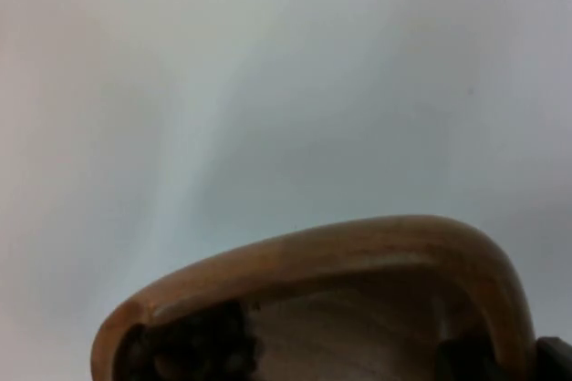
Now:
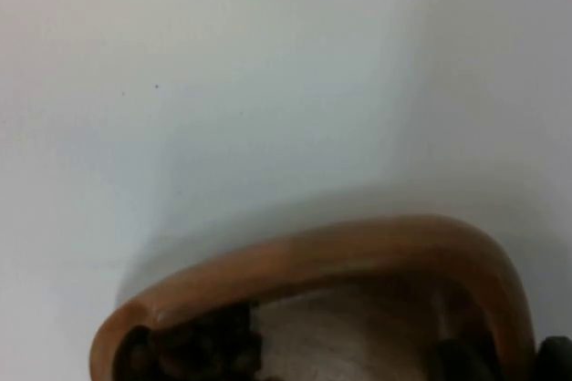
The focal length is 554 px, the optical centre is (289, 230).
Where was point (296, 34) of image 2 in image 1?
[384, 205]
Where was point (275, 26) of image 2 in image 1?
[373, 200]
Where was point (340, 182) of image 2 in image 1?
hidden
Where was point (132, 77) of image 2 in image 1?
[291, 215]
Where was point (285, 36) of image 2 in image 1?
[378, 205]
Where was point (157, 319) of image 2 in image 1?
moved
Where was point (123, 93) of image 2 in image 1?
[285, 222]
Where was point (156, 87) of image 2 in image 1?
[303, 221]
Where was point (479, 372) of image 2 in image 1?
on the gripper
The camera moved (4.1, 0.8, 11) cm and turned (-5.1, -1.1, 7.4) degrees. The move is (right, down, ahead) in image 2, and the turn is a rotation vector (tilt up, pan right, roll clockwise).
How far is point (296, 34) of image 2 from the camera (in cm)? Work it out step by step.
In image 1: (384, 205)
Lens distortion: small
Corrected for the turn = (384, 205) rotated by (5.1, 1.1, -7.4) degrees = (389, 142)
Parallax in y = 142 - 34 = 108 px
Pixels from centre = 142 - 230 = -88 px
Depth = (focal length × move down - pixels from centre × move ahead) / parallax = (554 × 0.8 - (-88) × 11) / 108 = (443.2 - (-968)) / 108 = 1411.2 / 108 = 13.1 cm
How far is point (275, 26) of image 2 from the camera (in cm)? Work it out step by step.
In image 1: (373, 200)
Lens distortion: small
Corrected for the turn = (373, 200) rotated by (5.1, 1.1, -7.4) degrees = (377, 139)
Parallax in y = 139 - 26 = 113 px
Pixels from centre = 139 - 230 = -91 px
Depth = (focal length × move down - pixels from centre × move ahead) / parallax = (554 × 0.8 - (-91) × 11) / 113 = (443.2 - (-1001)) / 113 = 1444.2 / 113 = 12.8 cm
